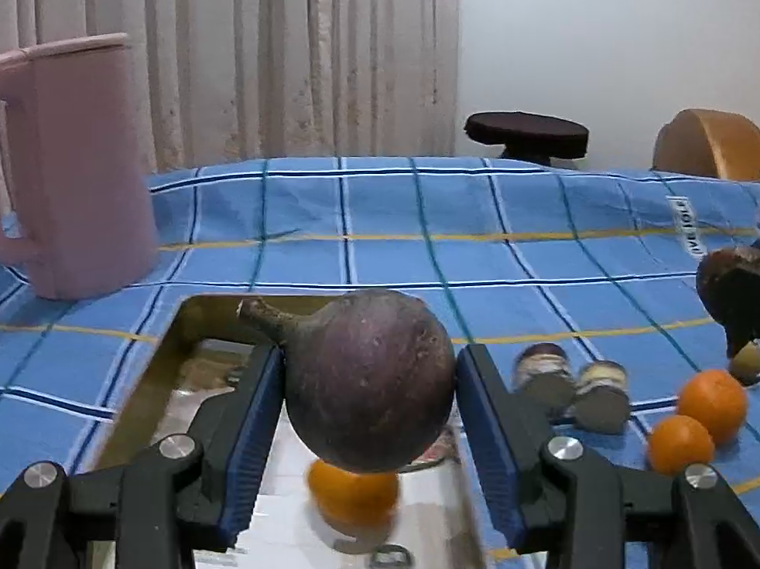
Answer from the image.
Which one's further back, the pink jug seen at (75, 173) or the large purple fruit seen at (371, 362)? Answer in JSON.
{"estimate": "pink jug"}
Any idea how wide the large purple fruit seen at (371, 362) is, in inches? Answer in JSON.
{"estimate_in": 1.6}
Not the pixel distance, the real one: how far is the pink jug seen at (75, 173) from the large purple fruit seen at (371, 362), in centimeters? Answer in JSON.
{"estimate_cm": 33.2}
